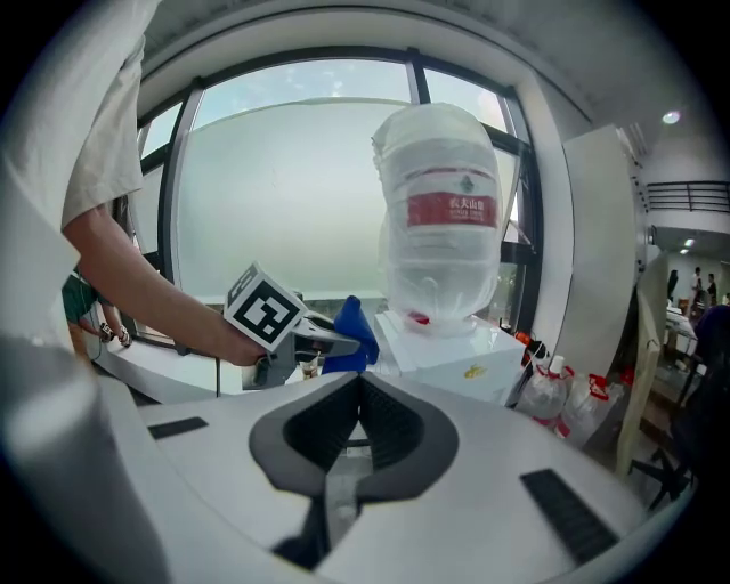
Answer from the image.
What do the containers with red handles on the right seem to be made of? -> They seem to be made of clear plastic.
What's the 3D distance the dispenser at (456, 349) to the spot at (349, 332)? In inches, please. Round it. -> 8in
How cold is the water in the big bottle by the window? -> I can't tell the water's temperature from a photo.
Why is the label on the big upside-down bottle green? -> It's not green; it's mostly red.
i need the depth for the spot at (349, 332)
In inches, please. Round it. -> 11in
